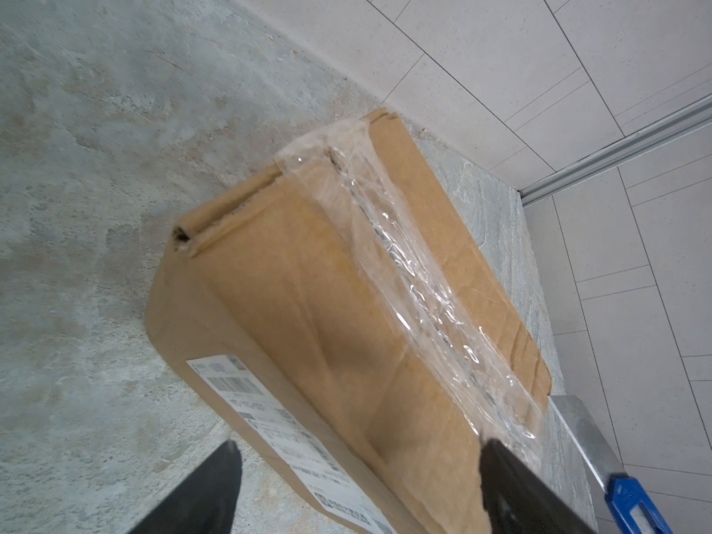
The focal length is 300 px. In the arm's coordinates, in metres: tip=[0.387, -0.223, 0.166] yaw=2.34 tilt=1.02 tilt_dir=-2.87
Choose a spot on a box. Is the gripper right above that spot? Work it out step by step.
Box: pixel (272, 323)
Spot straight below the gripper: (351, 456)
Offset right in the picture ≈ -0.033 m
Offset up in the picture ≈ 0.035 m
Picture right, in the arm's axes = (cos(yaw), sin(yaw)) = (cos(2.34), sin(2.34)) = (-0.696, 0.718)
Picture up, in the arm's axes = (-sin(yaw), cos(yaw)) = (-0.718, -0.696)
Move = offset right · picture right + offset up · picture up = -0.033 · (-0.696, 0.718) + 0.035 · (-0.718, -0.696) = (-0.002, -0.048) m
New position = tip + move = (0.387, -0.223) + (-0.002, -0.048) = (0.385, -0.271) m
Length of the move = √((-0.002)² + (-0.048)²) = 0.048 m
Lined up (within 0.02 m)? 0.048 ≥ 0.02, so no
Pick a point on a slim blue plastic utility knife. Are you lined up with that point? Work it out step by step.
Slim blue plastic utility knife: pixel (633, 510)
Spot straight below the gripper: (351, 456)
Offset right in the picture ≈ 0.180 m
Offset up in the picture ≈ -0.037 m
Picture right, in the arm's axes = (cos(yaw), sin(yaw)) = (cos(2.34), sin(2.34)) = (-0.696, 0.718)
Picture up, in the arm's axes = (-sin(yaw), cos(yaw)) = (-0.718, -0.696)
Move = offset right · picture right + offset up · picture up = 0.180 · (-0.696, 0.718) + (-0.037) · (-0.718, -0.696) = (-0.099, 0.155) m
New position = tip + move = (0.387, -0.223) + (-0.099, 0.155) = (0.288, -0.068) m
Length of the move = √((-0.099)² + 0.155²) = 0.184 m
Lined up (within 0.02 m)? 0.184 ≥ 0.02, so no
